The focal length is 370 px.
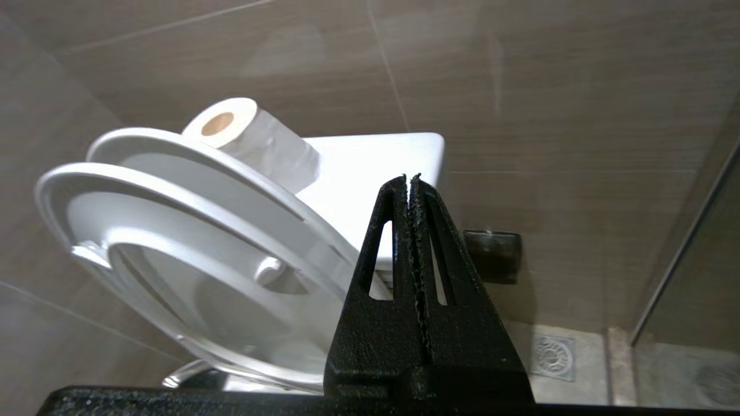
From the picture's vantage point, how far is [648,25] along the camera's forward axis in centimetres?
32.5

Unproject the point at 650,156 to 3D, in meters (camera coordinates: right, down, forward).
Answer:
(0.335, -0.063, 0.433)

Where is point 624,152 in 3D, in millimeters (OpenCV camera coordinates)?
(308, -68, 441)

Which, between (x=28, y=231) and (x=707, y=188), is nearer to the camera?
(x=707, y=188)

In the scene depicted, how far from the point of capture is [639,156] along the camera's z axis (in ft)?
1.434

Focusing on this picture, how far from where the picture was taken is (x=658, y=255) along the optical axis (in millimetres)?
563

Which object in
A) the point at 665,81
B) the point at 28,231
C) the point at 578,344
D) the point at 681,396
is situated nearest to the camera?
the point at 665,81

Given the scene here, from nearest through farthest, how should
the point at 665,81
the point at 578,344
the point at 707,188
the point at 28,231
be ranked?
the point at 665,81 → the point at 707,188 → the point at 28,231 → the point at 578,344

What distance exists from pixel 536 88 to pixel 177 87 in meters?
0.537

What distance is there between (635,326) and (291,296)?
78.6 cm

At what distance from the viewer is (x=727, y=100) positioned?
358 mm

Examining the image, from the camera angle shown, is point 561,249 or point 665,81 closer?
point 665,81

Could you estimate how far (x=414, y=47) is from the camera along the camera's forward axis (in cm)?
41.6

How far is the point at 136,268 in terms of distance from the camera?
35.6 cm

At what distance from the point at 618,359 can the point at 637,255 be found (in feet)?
1.100

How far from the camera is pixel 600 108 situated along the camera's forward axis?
40.3cm

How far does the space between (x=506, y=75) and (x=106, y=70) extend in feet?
2.059

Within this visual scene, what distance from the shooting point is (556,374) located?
32.64 inches

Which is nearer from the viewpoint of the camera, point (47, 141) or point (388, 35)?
point (388, 35)

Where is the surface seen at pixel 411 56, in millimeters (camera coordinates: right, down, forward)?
(51, -175, 426)

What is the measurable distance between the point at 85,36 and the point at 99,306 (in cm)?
48.3

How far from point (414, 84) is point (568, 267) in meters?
0.441

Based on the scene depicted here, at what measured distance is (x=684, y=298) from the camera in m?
0.604
